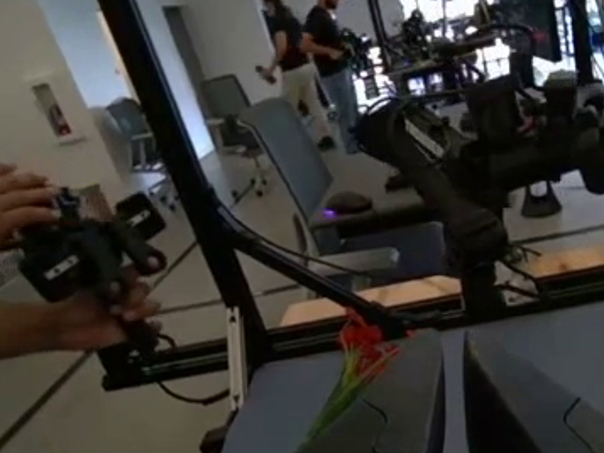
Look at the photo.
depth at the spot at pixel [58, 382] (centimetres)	292.4
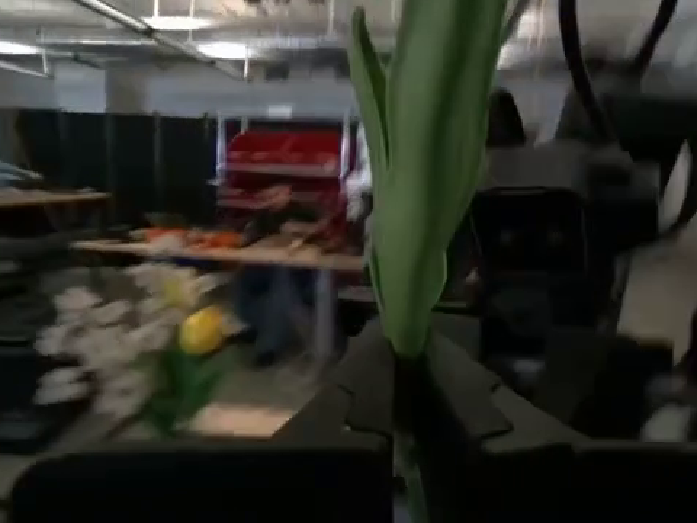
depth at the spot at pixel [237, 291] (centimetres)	333.1
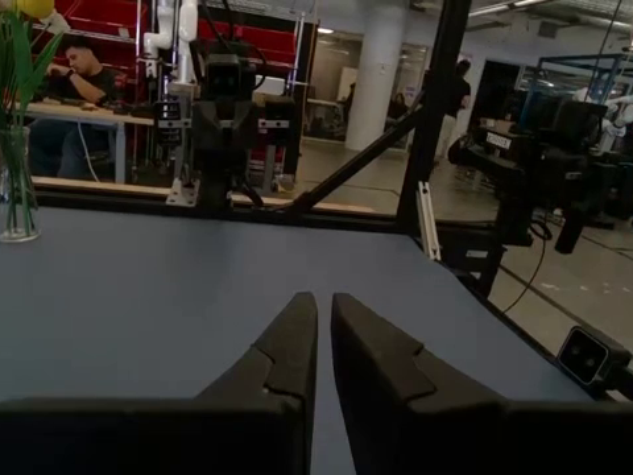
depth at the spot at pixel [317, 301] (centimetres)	52.2
